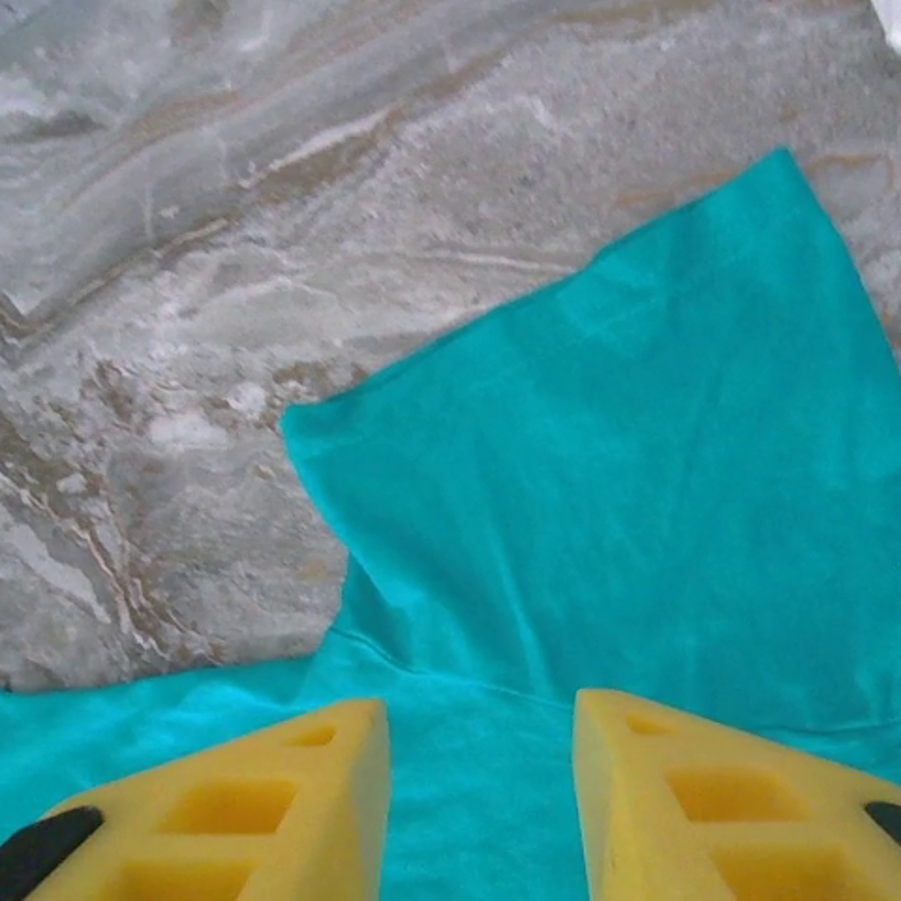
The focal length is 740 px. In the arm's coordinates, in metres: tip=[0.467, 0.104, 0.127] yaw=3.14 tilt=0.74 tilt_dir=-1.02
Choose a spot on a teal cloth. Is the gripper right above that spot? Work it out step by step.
Teal cloth: pixel (665, 483)
Spot straight below the gripper: (656, 651)
Error right in the image ≈ 0.006 m
Error up in the image ≈ 0.042 m
Image right, in the arm's axes = (cos(yaw), sin(yaw)) = (cos(3.14), sin(3.14)) = (-1.000, 0.002)
Image up, in the arm's axes = (-sin(yaw), cos(yaw)) = (-0.002, -1.000)
Move = error right * image right + error up * image up = 0.006 * (-1.000, 0.002) + 0.042 * (-0.002, -1.000) = (-0.006, -0.042) m
Target = tip + move = (0.467, 0.104) + (-0.006, -0.042) = (0.461, 0.062) m
Length of the move = sqrt((-0.006)^2 + (-0.042)^2) = 0.042 m
Lined up (within 0.02 m)? 0.042 >= 0.02, so no
